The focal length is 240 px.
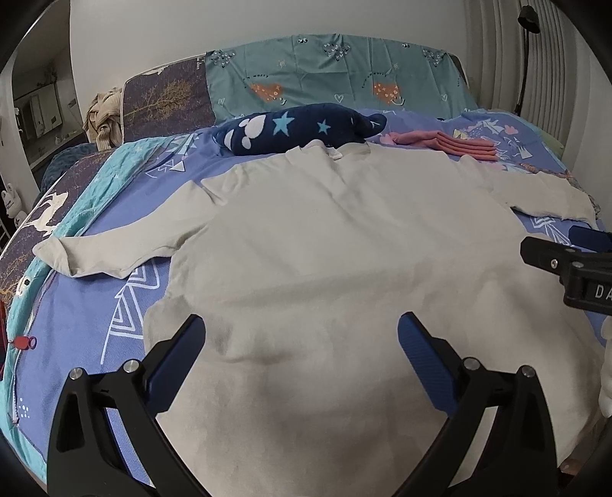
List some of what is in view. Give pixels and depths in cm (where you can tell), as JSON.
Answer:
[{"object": "bed", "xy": [96, 306]}, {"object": "shirt", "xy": [325, 237], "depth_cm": 22.8}]

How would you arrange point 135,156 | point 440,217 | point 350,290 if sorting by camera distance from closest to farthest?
1. point 350,290
2. point 440,217
3. point 135,156

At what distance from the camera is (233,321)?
0.551 ft

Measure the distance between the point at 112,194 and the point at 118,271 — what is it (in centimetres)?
32.3

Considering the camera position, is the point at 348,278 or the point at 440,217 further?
the point at 440,217

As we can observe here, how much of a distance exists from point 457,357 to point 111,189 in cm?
69.0

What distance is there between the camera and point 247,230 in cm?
24.7

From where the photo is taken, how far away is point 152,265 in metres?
0.233

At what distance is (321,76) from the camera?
0.892m

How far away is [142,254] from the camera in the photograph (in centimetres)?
24.1

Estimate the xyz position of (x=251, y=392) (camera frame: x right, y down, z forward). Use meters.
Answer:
(-0.033, 0.093, 0.129)

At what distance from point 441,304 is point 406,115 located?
2.783 feet

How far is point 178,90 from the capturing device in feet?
2.825

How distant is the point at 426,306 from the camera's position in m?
0.163

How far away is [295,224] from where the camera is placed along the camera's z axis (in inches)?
9.69

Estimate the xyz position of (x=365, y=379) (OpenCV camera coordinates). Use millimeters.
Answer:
(39, 83, 130)

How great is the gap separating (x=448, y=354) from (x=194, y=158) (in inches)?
24.76

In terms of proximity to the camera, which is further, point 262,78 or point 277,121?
point 262,78
